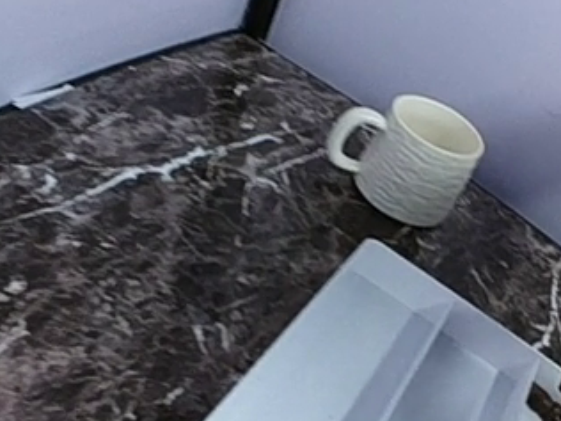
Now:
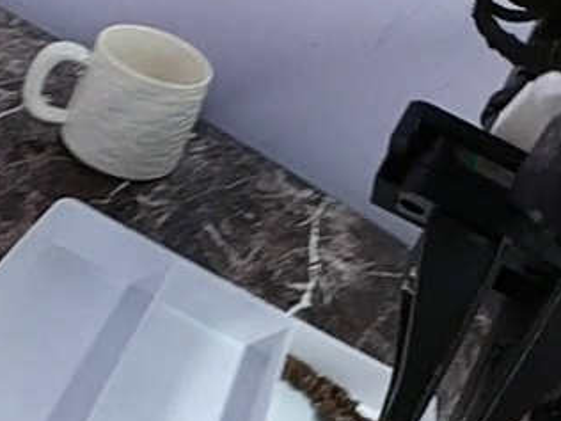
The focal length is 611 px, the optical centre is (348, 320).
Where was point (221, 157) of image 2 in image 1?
[481, 211]
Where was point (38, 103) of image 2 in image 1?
[337, 154]
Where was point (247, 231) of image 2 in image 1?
[502, 277]
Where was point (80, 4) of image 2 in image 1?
[355, 61]
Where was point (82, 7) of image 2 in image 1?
[357, 64]
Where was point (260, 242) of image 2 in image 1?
[512, 287]
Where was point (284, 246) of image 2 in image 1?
[531, 292]
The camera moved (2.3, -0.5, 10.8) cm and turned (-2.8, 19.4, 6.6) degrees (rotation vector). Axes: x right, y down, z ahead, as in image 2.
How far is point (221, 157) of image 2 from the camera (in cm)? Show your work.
Match in image 1: (481, 211)
Lens distortion: too large to triangulate
Estimated depth ≈ 51.7 cm
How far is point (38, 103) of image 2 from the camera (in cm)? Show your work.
Match in image 1: (337, 154)
Lens distortion: too large to triangulate
Estimated depth ≈ 38.9 cm
